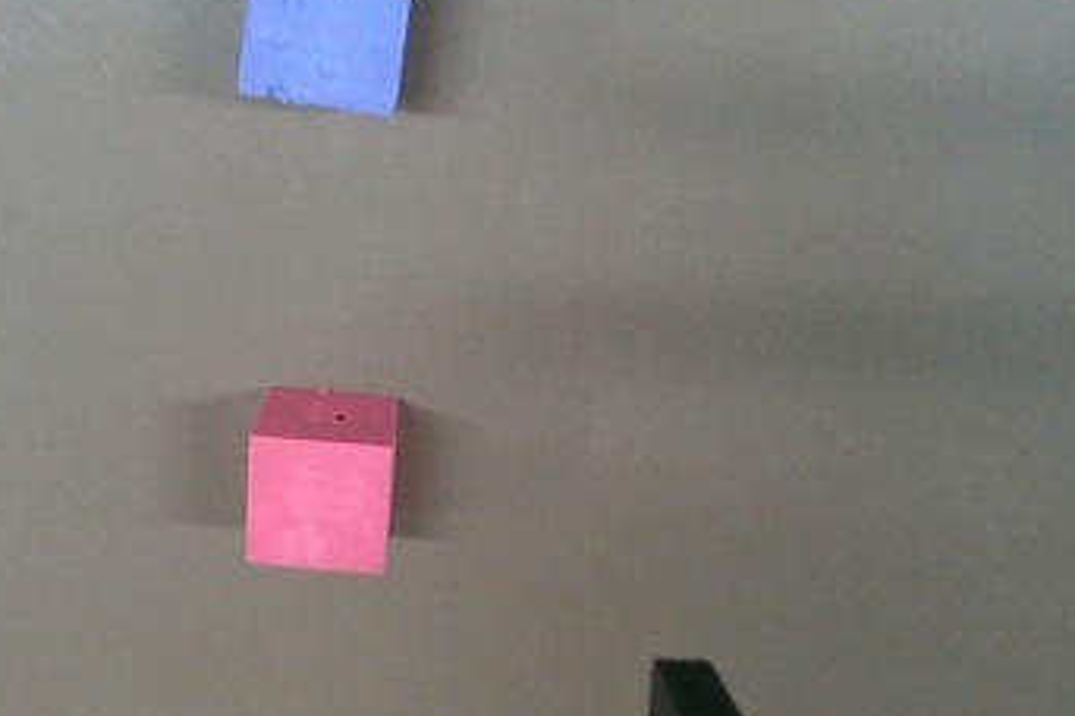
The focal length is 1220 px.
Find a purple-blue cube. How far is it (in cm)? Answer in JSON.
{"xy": [328, 10], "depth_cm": 46.3}
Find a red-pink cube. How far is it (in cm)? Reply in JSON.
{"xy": [319, 456], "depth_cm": 50.7}
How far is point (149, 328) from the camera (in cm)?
55.9
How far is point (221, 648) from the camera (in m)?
0.60
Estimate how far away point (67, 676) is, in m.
0.61
